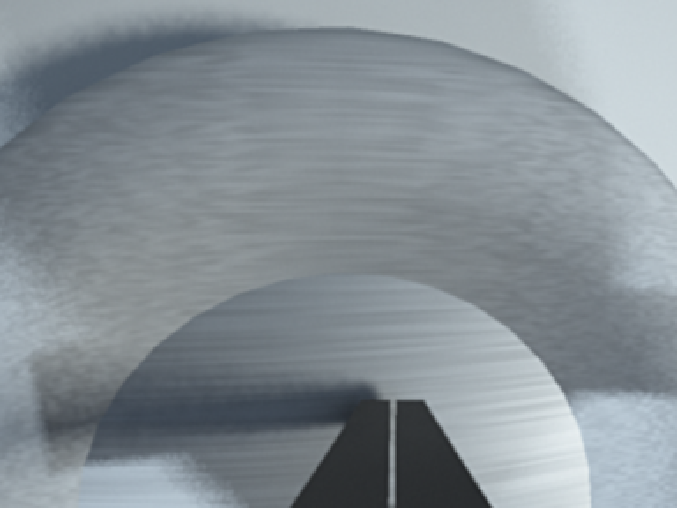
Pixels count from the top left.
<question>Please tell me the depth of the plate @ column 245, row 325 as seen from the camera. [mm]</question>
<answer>Depth: 113 mm.</answer>
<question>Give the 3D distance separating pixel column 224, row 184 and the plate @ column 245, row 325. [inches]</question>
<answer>About 1.1 in apart.</answer>
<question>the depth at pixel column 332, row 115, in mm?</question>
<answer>That's 106 mm.</answer>
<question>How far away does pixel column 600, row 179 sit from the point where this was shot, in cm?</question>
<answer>It's 11.0 cm away.</answer>
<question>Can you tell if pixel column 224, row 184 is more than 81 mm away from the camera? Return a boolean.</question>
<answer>True</answer>
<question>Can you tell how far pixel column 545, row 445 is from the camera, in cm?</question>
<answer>The depth is 12.0 cm.</answer>
